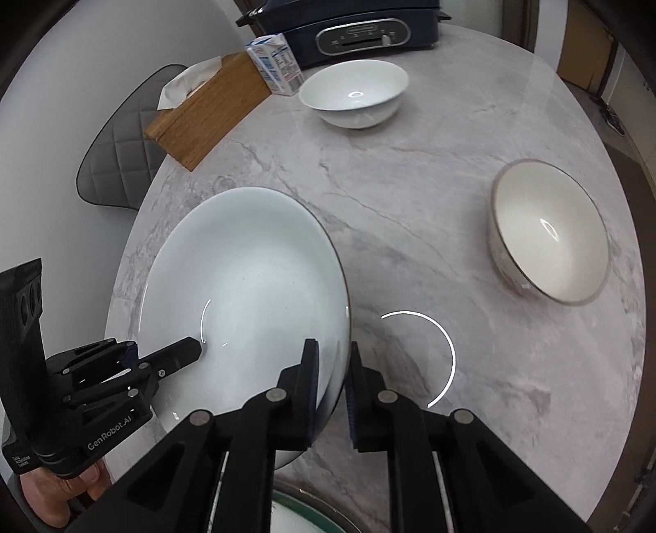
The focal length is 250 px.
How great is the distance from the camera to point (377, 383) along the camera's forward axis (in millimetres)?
85

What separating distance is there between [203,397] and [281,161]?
243mm

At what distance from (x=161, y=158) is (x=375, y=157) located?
625mm

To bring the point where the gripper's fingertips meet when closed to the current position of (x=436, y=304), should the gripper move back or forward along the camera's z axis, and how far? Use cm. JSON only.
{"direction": "forward", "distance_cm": 4.7}

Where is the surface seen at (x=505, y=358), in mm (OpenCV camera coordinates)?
(131, 56, 150)

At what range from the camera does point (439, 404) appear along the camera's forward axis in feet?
0.52

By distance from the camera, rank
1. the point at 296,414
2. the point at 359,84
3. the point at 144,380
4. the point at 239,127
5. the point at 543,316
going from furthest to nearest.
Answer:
the point at 239,127
the point at 359,84
the point at 543,316
the point at 144,380
the point at 296,414

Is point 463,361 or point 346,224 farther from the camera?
point 346,224

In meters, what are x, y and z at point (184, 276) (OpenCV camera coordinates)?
(-0.098, -0.005, 0.150)

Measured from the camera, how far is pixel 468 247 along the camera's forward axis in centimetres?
17.9

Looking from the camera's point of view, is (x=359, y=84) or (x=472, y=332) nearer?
(x=472, y=332)

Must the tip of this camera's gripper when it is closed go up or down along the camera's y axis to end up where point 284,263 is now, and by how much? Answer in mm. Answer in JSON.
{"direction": "up", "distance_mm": 48}

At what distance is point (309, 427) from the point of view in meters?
0.07

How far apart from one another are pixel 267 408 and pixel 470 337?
154 millimetres

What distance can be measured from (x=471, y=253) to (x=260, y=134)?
28.7 cm

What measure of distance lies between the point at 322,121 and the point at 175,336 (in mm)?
272

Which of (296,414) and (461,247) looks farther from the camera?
(461,247)

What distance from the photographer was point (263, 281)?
149mm

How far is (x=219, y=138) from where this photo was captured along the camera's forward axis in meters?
0.30

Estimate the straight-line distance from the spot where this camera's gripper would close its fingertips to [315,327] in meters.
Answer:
0.02

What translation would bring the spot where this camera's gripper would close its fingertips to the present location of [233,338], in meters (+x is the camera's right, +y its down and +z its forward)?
(-0.065, 0.000, 0.026)

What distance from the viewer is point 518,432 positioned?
0.425 ft

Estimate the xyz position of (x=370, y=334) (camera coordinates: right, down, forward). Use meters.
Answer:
(0.030, 0.038, 0.185)

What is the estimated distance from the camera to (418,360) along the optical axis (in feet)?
0.56

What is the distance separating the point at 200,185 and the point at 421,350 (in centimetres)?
32.4

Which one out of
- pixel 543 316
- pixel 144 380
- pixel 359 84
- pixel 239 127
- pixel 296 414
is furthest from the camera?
pixel 239 127

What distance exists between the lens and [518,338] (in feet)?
0.49
